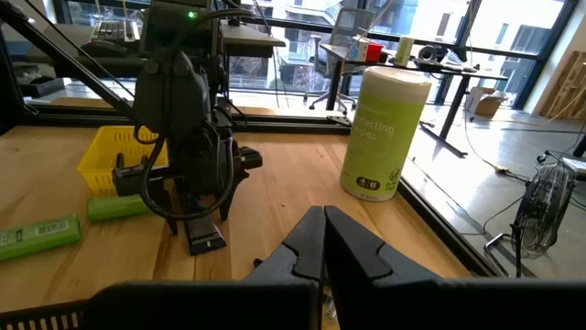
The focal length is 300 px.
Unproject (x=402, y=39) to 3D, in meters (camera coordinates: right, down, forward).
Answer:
(0.795, -0.957, 2.256)

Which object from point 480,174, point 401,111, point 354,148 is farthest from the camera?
point 480,174

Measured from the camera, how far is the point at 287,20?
327.5cm

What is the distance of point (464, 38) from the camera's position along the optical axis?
3628 millimetres

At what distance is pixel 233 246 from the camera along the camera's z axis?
1.279 ft

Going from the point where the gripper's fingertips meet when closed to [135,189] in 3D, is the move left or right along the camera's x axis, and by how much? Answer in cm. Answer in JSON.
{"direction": "left", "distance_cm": 19.1}

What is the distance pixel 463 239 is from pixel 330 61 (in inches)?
101.84

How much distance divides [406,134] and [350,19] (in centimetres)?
279.9

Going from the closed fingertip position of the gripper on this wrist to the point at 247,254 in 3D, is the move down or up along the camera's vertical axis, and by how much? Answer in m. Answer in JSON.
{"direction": "down", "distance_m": 0.096}

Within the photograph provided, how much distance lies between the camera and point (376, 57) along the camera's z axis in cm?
225.4

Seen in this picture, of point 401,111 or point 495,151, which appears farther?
point 495,151

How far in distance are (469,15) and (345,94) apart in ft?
5.798

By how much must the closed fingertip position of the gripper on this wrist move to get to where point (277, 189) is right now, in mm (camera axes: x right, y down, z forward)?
(-47, 24, 411)

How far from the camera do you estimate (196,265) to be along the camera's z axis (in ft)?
1.161

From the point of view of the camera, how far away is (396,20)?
347.1cm

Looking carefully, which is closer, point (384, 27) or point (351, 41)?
point (351, 41)

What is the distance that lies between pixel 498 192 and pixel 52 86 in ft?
12.184

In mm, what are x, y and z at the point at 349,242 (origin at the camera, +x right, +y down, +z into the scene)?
(13, 19, 75)

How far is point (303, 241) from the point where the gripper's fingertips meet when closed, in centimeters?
3.6

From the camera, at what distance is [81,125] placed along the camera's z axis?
24.40 inches

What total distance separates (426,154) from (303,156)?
2.524 meters

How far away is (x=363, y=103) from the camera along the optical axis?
1.537 feet

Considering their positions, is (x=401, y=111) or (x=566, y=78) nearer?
(x=401, y=111)

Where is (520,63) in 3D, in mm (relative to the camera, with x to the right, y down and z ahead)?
(3205, -1462, 4233)

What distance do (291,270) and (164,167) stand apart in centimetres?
34.2

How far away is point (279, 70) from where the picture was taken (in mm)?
3528

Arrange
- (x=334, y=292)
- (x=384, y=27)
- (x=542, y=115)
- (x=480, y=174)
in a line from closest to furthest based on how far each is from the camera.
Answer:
(x=334, y=292)
(x=480, y=174)
(x=384, y=27)
(x=542, y=115)
